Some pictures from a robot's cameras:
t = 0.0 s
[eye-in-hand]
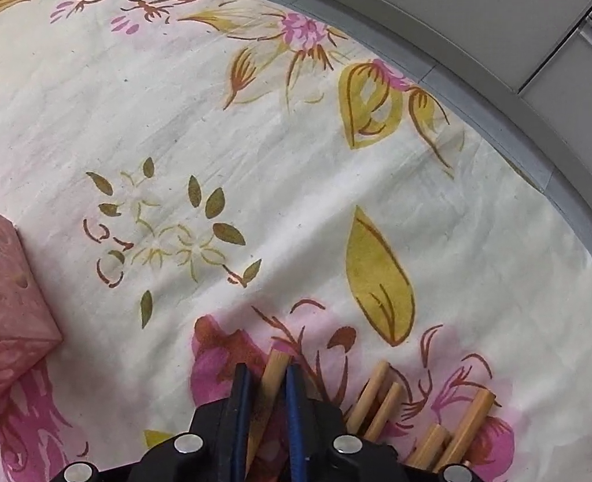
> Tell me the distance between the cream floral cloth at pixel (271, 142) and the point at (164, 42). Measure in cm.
9 centimetres
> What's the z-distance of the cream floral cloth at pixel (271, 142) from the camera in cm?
15 centimetres
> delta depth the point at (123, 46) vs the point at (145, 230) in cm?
3 centimetres
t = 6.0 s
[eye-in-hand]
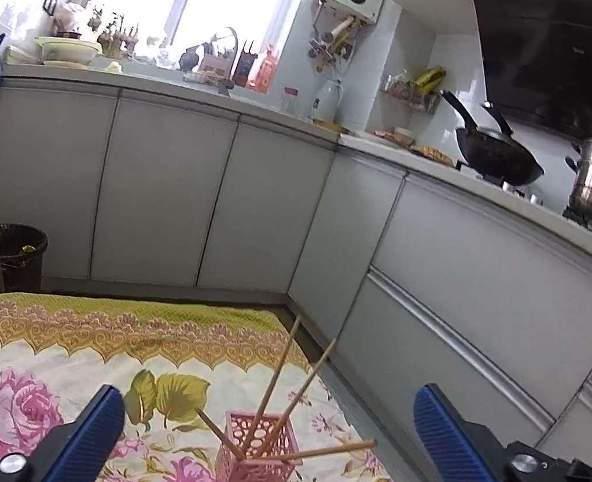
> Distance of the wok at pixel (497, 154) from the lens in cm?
96 centimetres
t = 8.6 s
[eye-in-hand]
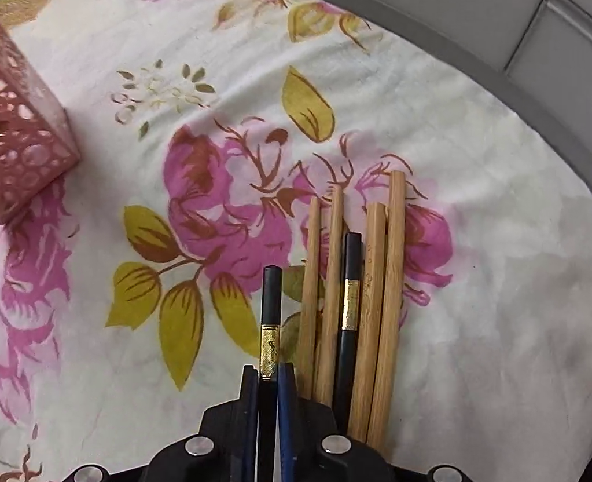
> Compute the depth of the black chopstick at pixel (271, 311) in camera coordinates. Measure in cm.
13 centimetres
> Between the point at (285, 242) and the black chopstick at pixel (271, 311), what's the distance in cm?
3 centimetres
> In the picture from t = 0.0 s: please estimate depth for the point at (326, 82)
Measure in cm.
16 centimetres
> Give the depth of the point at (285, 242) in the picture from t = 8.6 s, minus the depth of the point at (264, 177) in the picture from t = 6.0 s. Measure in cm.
-111 centimetres
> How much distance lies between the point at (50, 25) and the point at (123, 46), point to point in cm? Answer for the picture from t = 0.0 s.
8 centimetres
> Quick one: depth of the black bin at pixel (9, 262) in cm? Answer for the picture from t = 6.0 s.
66 centimetres
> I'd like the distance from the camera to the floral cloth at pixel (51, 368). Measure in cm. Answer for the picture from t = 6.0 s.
41 centimetres
